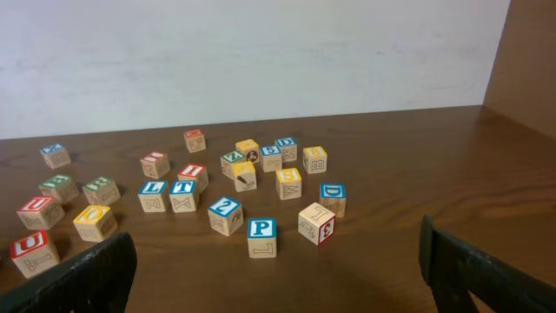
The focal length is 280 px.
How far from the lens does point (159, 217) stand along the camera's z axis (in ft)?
1.19

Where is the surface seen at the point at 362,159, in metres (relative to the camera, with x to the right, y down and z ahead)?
(0.144, 0.007, 0.467)

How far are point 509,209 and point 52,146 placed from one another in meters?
0.69

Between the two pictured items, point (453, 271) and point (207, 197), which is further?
point (207, 197)

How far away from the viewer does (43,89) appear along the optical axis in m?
0.55

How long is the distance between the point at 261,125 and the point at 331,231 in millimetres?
331

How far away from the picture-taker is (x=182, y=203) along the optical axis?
1.191 feet

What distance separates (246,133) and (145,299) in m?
0.36

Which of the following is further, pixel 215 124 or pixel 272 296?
pixel 215 124

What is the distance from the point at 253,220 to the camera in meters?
0.31

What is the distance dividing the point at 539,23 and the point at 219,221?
0.67 m

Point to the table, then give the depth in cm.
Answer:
(261,129), 58.7 cm

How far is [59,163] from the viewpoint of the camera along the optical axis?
1.567 feet

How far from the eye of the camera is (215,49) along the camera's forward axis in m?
0.55

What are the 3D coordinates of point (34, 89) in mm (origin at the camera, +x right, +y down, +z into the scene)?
(-469, -129, 543)

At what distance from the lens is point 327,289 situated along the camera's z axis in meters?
0.27

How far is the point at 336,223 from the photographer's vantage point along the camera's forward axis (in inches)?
13.58

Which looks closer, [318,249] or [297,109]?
[318,249]
